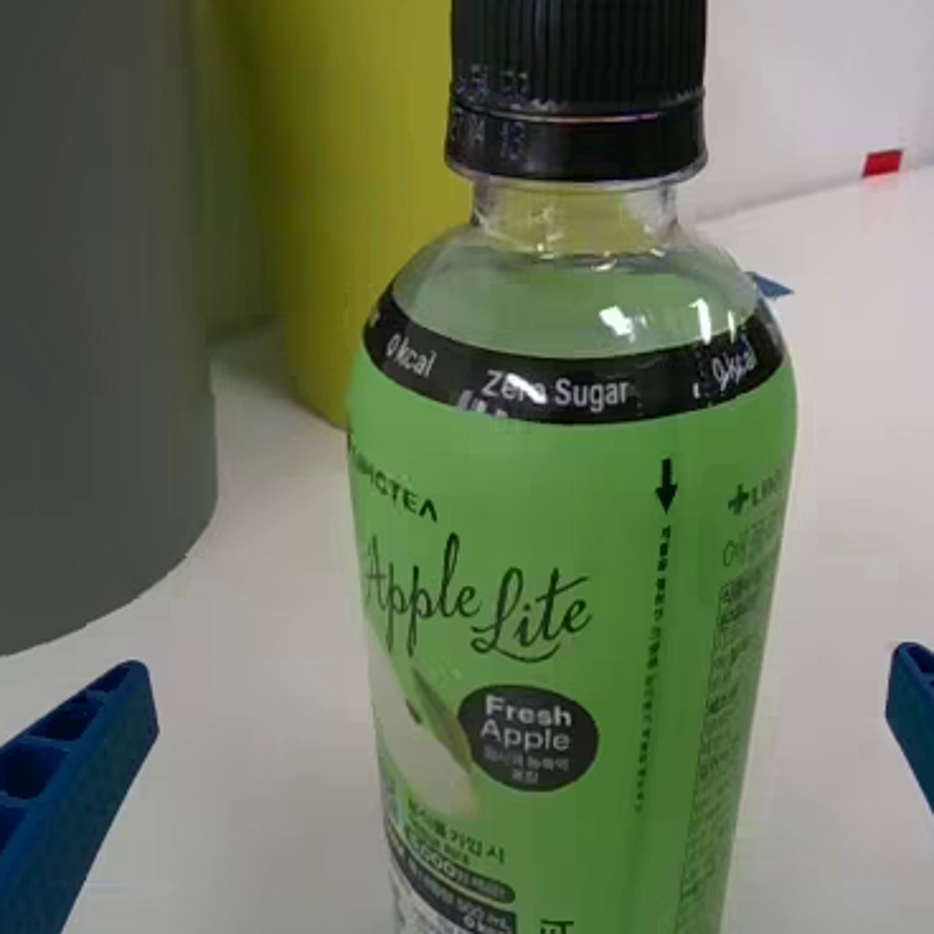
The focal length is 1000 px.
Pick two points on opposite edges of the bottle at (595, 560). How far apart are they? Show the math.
True size ≈ 5.7 cm
Edges: (359, 560), (775, 560)
Apparent size = 775 − 359 = 416 px
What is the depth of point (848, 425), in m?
0.437
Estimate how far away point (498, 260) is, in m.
0.121
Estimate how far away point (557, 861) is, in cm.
14.3
